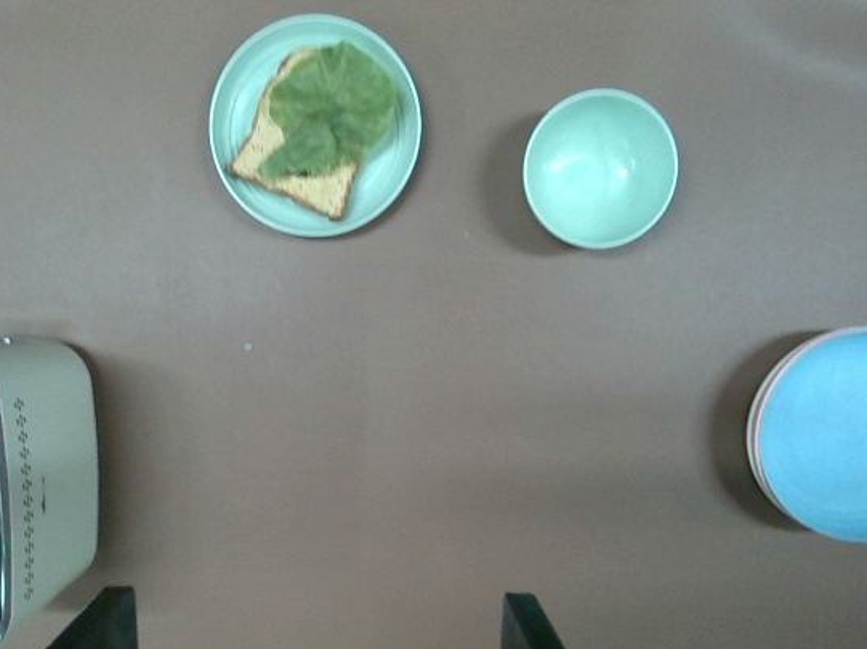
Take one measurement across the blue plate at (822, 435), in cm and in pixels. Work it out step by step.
Actual size ~ 17.6 cm
Edges: (806, 342), (806, 528)
Size in the image = 528 - 342 = 186 px
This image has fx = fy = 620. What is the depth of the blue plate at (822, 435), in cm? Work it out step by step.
Depth = focal length * actual size / size in the image = 620 * 17.6 / 186 = 58.7 cm
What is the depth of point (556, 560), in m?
0.634
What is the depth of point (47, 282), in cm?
62.7
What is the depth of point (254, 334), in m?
0.623
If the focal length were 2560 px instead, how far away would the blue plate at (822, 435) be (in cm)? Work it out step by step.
Depth = focal length * actual size / size in the image = 2560 * 17.6 / 186 = 242.2 cm
